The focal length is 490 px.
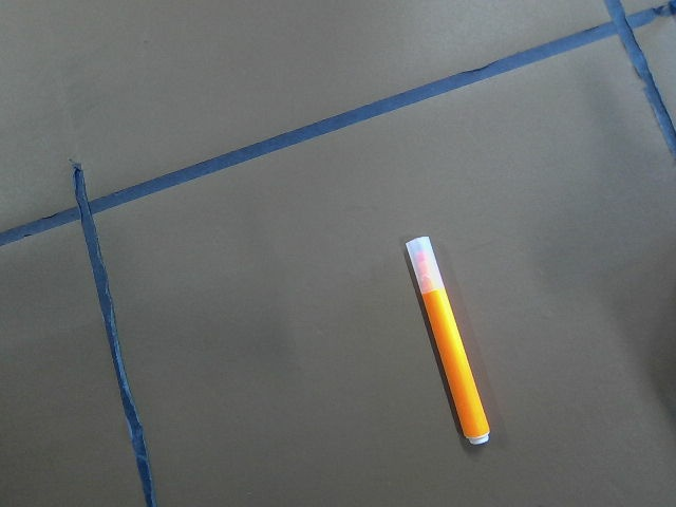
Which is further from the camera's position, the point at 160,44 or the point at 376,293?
the point at 160,44

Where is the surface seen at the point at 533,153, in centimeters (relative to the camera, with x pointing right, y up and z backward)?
(13.2, 6.9, -33.1)

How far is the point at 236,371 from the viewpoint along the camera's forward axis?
335 mm

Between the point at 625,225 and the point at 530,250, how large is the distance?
6.2 centimetres

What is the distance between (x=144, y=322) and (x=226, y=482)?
0.12 meters

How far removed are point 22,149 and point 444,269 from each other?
32.9cm

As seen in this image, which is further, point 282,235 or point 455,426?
point 282,235

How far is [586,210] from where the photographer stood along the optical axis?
322 mm

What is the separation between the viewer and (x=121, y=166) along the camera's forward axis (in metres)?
0.36

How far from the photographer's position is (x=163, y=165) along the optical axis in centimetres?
36.1

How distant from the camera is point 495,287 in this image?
0.32 m

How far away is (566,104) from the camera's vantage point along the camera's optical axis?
1.092 ft

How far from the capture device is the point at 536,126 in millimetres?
333

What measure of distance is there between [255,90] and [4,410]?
29.3cm

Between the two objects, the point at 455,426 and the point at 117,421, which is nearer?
the point at 455,426

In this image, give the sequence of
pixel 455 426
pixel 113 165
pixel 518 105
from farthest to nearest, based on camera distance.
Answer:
pixel 113 165 > pixel 518 105 > pixel 455 426

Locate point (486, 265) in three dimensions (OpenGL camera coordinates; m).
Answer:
(0.098, -0.006, -0.325)

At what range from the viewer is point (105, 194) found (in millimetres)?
363

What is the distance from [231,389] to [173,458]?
61 millimetres

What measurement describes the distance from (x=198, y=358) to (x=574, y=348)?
0.815ft

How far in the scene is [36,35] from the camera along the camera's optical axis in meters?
0.39

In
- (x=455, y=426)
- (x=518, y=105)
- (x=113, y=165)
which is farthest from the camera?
(x=113, y=165)

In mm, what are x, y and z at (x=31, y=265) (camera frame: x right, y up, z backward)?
(-227, -7, -362)
